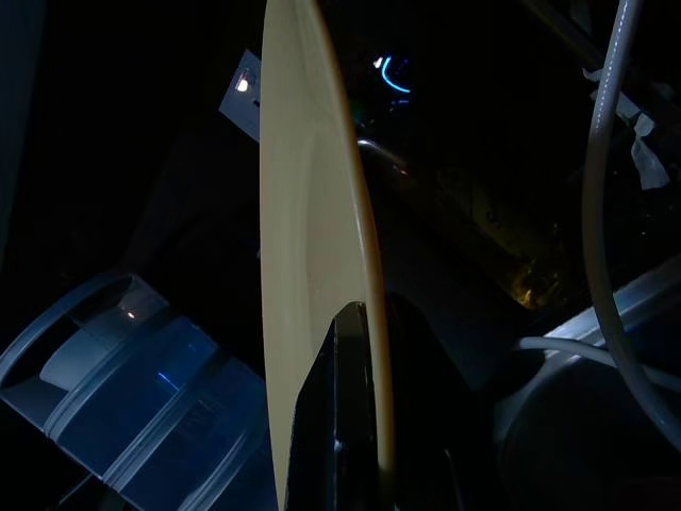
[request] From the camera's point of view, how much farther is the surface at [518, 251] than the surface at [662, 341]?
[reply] 6.9 centimetres
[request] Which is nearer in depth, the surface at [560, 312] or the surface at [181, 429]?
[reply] the surface at [560, 312]
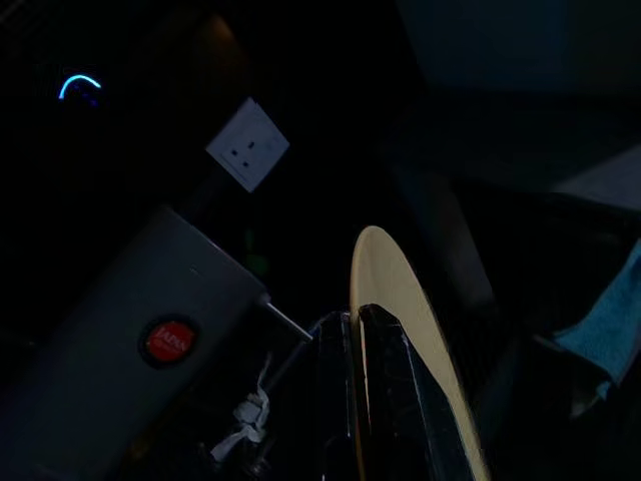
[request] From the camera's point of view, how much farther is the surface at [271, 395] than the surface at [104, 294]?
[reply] 23.8 centimetres
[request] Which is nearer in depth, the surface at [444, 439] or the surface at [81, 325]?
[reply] the surface at [444, 439]
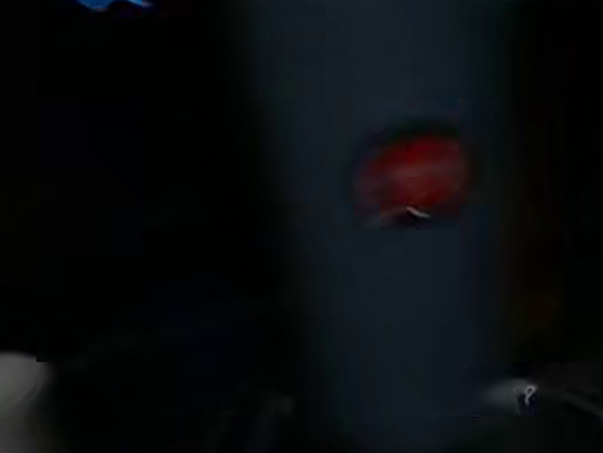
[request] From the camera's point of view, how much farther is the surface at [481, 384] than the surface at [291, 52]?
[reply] 7.2 centimetres
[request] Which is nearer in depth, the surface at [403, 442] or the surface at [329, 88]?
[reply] the surface at [329, 88]
